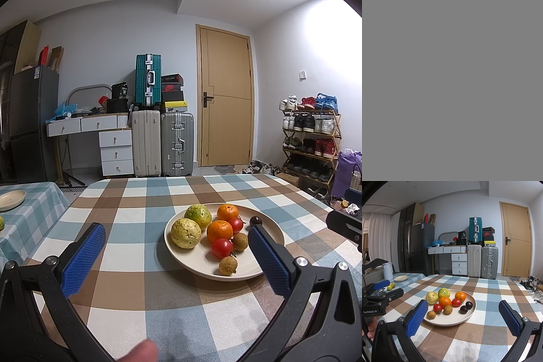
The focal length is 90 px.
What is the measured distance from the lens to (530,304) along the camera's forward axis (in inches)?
10.53

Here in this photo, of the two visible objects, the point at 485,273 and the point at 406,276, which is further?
the point at 485,273

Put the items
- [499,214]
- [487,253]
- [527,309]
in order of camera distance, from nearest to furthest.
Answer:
[527,309], [487,253], [499,214]

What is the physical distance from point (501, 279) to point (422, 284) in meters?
2.408

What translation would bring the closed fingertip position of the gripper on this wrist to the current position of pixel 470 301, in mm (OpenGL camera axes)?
(52, -76, -195)

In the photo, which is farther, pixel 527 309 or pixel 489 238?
pixel 489 238

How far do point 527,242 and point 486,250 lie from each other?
78.75 inches

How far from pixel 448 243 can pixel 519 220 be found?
9.341 feet

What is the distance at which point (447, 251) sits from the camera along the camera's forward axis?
7.732ft

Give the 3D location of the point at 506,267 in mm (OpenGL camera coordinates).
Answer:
(1883, 153, -2568)

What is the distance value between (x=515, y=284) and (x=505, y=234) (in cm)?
262.3

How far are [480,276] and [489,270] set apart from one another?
286mm

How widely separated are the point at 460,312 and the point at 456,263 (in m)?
2.051

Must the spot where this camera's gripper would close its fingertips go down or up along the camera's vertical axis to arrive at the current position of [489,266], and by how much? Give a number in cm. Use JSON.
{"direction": "up", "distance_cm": 16.7}

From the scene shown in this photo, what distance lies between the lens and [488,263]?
6.328 ft

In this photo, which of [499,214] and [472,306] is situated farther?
[499,214]

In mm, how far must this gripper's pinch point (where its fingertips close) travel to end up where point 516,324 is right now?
85

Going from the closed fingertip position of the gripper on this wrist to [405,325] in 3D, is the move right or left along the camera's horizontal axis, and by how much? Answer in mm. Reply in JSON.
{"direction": "left", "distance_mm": 66}

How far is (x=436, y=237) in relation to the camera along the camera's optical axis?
310.5 cm

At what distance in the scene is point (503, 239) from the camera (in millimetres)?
2396

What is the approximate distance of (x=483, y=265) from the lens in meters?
1.990

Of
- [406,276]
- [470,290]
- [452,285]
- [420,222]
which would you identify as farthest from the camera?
[420,222]

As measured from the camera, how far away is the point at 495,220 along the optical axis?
7.637 ft

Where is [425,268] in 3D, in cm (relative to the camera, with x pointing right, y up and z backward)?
(-91.8, 9.9, -277.8)

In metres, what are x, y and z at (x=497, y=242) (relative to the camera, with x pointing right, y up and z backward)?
(1.495, 1.008, -2.492)

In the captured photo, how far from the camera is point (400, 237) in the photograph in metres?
3.028

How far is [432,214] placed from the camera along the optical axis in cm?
294.4
